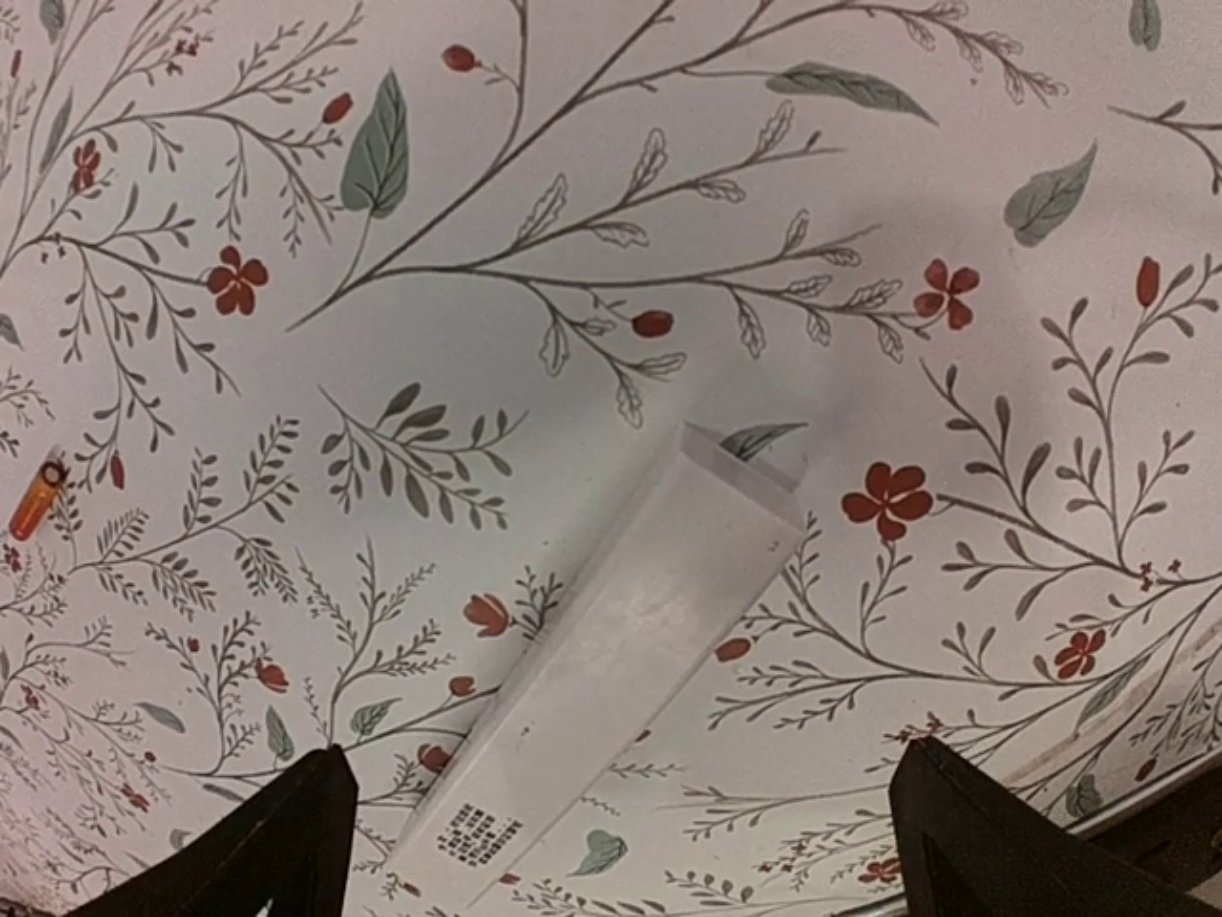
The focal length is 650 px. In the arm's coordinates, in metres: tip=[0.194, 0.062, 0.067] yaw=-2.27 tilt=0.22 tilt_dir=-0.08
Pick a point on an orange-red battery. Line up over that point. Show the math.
Orange-red battery: pixel (44, 488)
Going straight down, the gripper lands at: (641, 674)
Offset right in the picture ≈ -0.204 m
Offset up in the picture ≈ 0.026 m
Picture right, in the arm's axes = (cos(yaw), sin(yaw)) = (cos(-2.27), sin(-2.27)) = (-0.644, -0.765)
Picture up, in the arm's axes = (-sin(yaw), cos(yaw)) = (0.765, -0.644)
Move = offset right · picture right + offset up · picture up = -0.204 · (-0.644, -0.765) + 0.026 · (0.765, -0.644) = (0.151, 0.139) m
Goal = tip + move = (0.194, 0.062) + (0.151, 0.139) = (0.345, 0.201) m
Length of the move = √(0.151² + 0.139²) = 0.205 m
Lined up before the move (within 0.02 m)? 0.205 ≥ 0.02, so no
